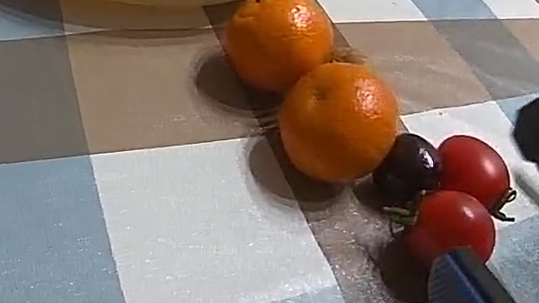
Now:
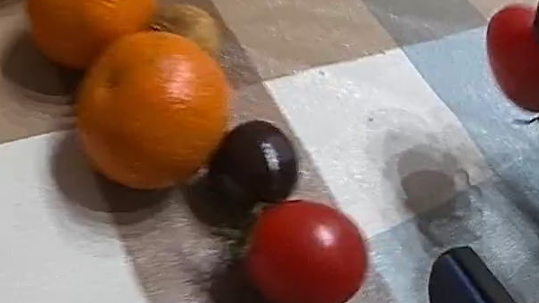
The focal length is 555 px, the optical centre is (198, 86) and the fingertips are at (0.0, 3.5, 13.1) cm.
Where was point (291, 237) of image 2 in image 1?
[447, 214]
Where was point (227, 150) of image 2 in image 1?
[392, 156]
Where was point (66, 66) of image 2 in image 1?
[255, 86]
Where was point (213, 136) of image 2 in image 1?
[389, 143]
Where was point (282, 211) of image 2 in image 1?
[439, 195]
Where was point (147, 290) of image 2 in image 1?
[329, 261]
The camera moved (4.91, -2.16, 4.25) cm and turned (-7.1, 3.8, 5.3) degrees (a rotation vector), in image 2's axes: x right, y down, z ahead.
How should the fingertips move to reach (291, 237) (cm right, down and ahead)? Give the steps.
Same point in image 1: (447, 214)
Lens distortion: too large to triangulate
Depth ≈ 12.6 cm
Right of the camera ≈ 2.2 cm
Down from the camera ≈ 3.6 cm
From the fingertips = (right, down, depth) − fingertips = (2.2, 3.6, 12.6) − (0.0, 3.5, 13.1) = (2.2, 0.1, -0.5) cm
Between the fingers? maybe
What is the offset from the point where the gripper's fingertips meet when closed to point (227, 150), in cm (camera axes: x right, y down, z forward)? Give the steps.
Same point in image 1: (392, 156)
Lens distortion: too large to triangulate
Depth ≈ 14.7 cm
Right of the camera = (x − centre x) × depth / focal length = (227 − 198) × 14.7 / 555 = 0.8 cm
Down from the camera = (y − centre y) × depth / focal length = (150 − 86) × 14.7 / 555 = 1.7 cm
From the fingertips = (right, down, depth) − fingertips = (0.8, 1.7, 14.7) − (0.0, 3.5, 13.1) = (0.8, -1.8, 1.6) cm
Between the fingers? no
